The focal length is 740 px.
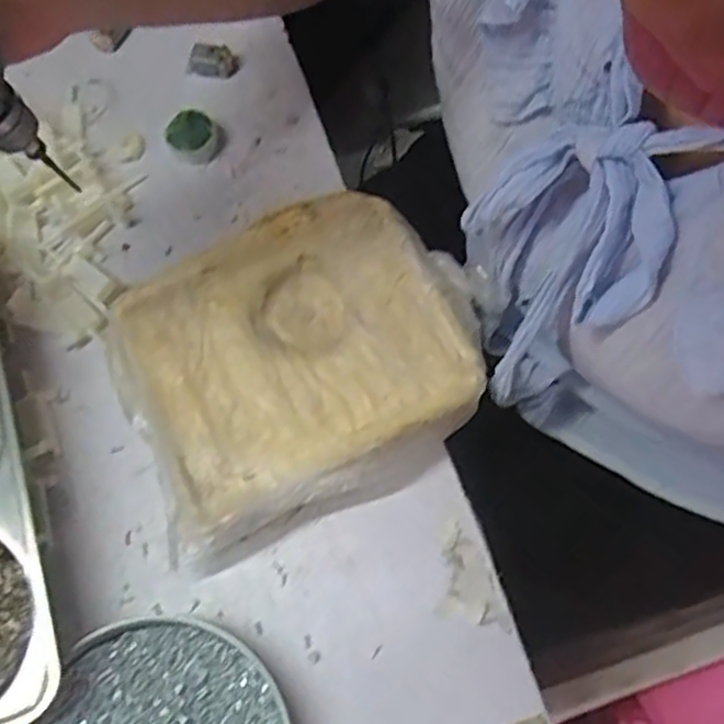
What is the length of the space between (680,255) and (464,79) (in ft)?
0.484

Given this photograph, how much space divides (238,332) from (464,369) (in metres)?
0.131

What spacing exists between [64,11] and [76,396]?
227 millimetres

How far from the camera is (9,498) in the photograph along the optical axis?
15.32 inches

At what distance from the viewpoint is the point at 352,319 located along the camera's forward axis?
0.427 m

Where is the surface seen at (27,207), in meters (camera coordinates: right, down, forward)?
(-0.217, -0.100, 0.480)

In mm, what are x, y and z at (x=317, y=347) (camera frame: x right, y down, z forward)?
(-26, -9, 431)

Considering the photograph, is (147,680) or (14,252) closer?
(147,680)

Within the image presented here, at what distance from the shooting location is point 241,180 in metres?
0.491

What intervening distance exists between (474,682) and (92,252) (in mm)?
343

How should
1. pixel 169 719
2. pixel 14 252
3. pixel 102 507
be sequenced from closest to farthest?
pixel 169 719, pixel 102 507, pixel 14 252

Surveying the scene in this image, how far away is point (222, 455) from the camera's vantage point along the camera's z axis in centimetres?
40.2

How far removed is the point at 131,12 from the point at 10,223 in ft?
0.678

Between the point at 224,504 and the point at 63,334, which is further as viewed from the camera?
the point at 63,334

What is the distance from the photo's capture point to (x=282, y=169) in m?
0.494

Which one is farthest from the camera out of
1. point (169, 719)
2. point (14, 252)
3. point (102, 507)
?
point (14, 252)

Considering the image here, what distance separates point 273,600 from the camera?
0.400 meters

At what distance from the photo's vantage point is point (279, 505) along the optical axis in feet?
1.260

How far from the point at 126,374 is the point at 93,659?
150 mm

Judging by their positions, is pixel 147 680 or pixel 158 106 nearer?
pixel 147 680

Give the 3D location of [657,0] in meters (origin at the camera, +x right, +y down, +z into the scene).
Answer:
(0.038, -0.046, 0.094)

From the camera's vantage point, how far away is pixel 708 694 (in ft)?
2.264

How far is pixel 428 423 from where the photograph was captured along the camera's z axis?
1.289ft
